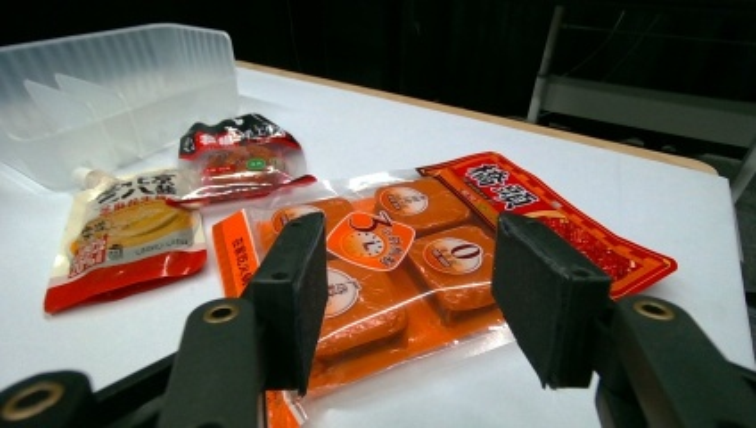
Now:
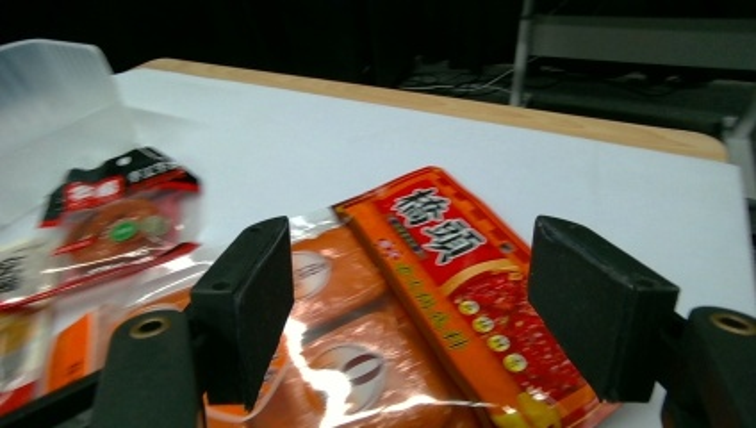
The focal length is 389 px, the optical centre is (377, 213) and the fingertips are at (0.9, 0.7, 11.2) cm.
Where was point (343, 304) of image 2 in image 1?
[442, 220]
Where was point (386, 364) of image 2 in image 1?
[482, 251]
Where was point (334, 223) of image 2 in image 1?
[422, 177]
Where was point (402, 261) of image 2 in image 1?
[479, 203]
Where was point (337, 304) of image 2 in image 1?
[439, 218]
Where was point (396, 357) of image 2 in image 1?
[487, 249]
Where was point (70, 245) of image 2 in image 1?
[213, 169]
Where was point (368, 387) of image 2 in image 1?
[471, 261]
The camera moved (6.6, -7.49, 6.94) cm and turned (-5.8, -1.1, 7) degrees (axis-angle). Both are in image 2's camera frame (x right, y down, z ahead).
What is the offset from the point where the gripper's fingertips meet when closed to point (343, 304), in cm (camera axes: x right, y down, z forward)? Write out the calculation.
Same point in image 1: (442, 220)
Lens distortion: small
Corrected for the turn = (442, 220) rotated by (5.8, 1.1, -7) degrees = (448, 172)
Shift in y = 172 - 304 = -132 px
Pixels from centre = 172 - 213 = -41 px
Depth = (focal length * move down - pixels from centre * move ahead) / shift = (389 * (-7.49) - (-41) * 6.94) / (-132) = (-2913.61 - (-284.54)) / (-132) = -2629.07 / (-132) = 19.9 cm
Right of the camera = (x - centre x) * depth / focal length = (343 - 377) * 19.9 / 389 = -1.7 cm
Down from the camera = (y - centre y) * depth / focal length = (304 - 213) * 19.9 / 389 = 4.7 cm
From the fingertips = (right, down, depth) - fingertips = (-1.7, 4.7, 19.9) - (0.9, 0.7, 11.2) = (-2.6, 4.0, 8.7) cm
Between the fingers? no
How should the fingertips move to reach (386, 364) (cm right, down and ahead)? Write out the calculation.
Same point in image 1: (482, 251)
Lens distortion: small
Corrected for the turn = (482, 251) rotated by (5.8, 1.1, -7) degrees = (491, 198)
Shift in y = 198 - 364 = -166 px
Pixels from centre = 198 - 213 = -15 px
Depth = (focal length * move down - pixels from centre * move ahead) / shift = (389 * (-7.49) - (-15) * 6.94) / (-166) = (-2913.61 - (-104.1)) / (-166) = -2809.51 / (-166) = 16.9 cm
Right of the camera = (x - centre x) * depth / focal length = (386 - 377) * 16.9 / 389 = 0.4 cm
Down from the camera = (y - centre y) * depth / focal length = (364 - 213) * 16.9 / 389 = 6.6 cm
From the fingertips = (right, down, depth) - fingertips = (0.4, 6.6, 16.9) - (0.9, 0.7, 11.2) = (-0.5, 5.9, 5.7) cm
Between the fingers? no
